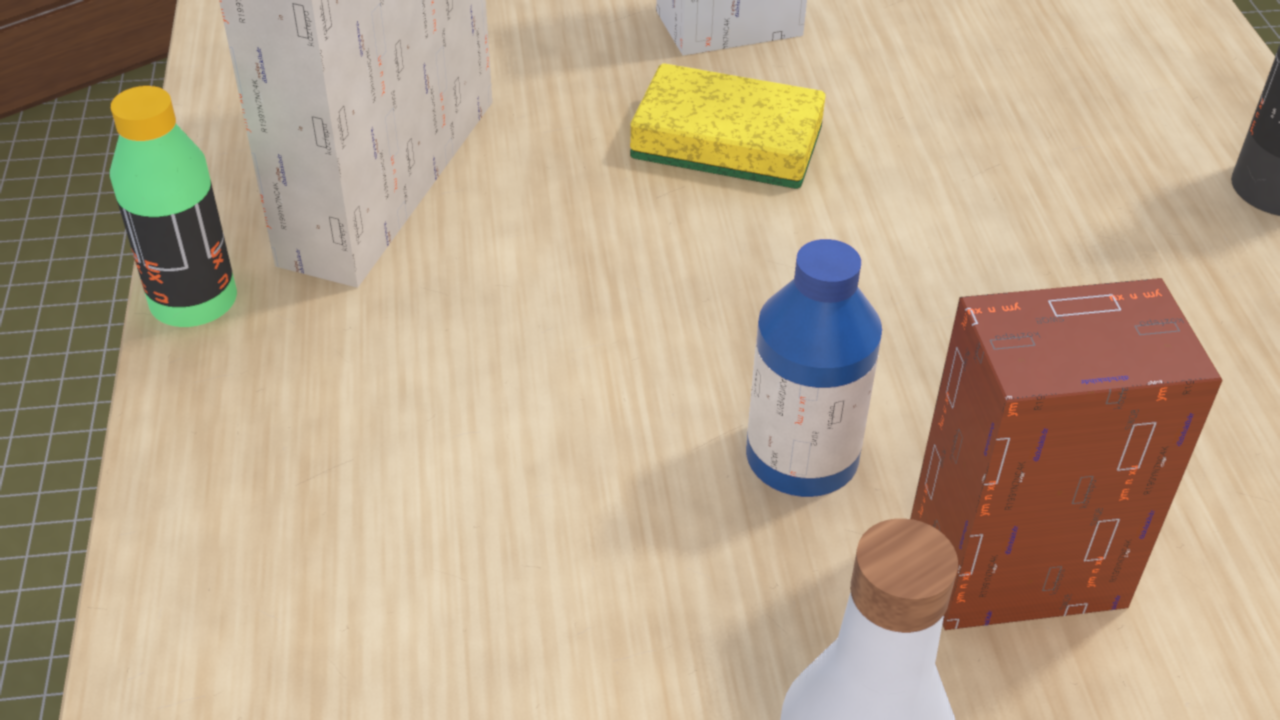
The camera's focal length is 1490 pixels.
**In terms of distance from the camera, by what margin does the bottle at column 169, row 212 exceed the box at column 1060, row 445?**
16.9 centimetres

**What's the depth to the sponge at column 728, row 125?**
93.8 centimetres

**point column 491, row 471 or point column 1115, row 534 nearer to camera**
point column 1115, row 534

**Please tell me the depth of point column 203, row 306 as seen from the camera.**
83.6 centimetres

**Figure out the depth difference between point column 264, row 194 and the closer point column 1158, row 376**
23.7 centimetres

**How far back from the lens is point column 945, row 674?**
68.6 centimetres

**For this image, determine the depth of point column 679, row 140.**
93.7 centimetres

